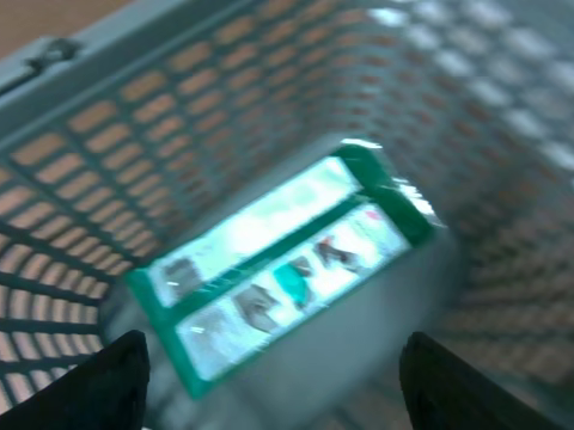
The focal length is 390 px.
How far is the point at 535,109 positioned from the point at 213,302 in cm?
32.4

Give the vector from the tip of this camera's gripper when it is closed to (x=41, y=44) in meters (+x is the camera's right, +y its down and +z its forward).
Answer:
(-0.125, -0.124, 0.103)

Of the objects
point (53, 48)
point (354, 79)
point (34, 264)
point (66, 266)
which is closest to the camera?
point (53, 48)

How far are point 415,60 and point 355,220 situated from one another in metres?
0.175

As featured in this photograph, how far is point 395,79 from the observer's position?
35.2cm

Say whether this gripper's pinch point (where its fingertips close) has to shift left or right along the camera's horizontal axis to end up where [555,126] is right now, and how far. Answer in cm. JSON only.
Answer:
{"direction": "right", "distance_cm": 18.6}

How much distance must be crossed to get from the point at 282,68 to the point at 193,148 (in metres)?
0.098

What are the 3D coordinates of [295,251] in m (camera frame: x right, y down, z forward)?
(0.009, 0.039, 0.419)

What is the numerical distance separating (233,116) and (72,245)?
17.0 cm

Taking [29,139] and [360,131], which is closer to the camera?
[29,139]

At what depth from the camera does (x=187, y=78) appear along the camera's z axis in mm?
260

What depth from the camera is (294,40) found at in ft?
0.980

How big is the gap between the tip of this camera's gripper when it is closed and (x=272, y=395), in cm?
31.5

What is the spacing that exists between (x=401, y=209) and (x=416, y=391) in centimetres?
36.2

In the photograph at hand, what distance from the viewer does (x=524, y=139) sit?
291mm

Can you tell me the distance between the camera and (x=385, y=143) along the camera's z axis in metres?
0.432

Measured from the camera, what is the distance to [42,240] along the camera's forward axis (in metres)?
0.283

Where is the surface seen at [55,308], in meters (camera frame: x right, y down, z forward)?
(-0.198, 0.080, 0.323)

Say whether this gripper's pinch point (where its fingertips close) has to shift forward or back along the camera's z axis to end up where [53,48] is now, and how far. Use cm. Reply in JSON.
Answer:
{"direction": "forward", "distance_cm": 10.3}

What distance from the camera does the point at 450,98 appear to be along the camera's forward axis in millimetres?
322

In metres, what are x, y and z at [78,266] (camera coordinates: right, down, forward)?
(-0.185, 0.046, 0.336)

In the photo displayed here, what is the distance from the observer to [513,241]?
0.351 m

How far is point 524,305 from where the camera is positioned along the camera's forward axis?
28.2 centimetres

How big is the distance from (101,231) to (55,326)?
0.090 meters

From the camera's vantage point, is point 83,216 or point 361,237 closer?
point 83,216

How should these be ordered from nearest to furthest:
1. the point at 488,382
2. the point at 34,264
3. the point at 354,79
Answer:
1. the point at 488,382
2. the point at 34,264
3. the point at 354,79

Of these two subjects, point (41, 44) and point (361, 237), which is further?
point (361, 237)
